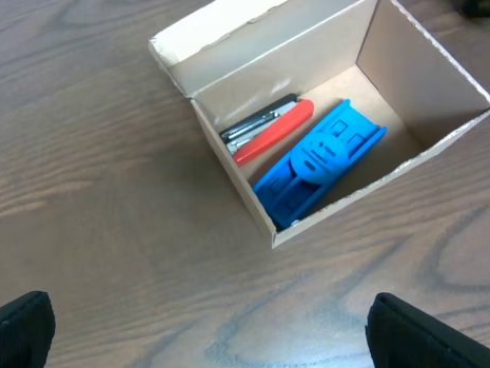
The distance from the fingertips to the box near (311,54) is 303 millimeters.
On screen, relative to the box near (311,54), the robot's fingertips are lower.
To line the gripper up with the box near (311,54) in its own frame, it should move 101 millimeters right and 45 millimeters up.
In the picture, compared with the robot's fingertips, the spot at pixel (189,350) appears lower.
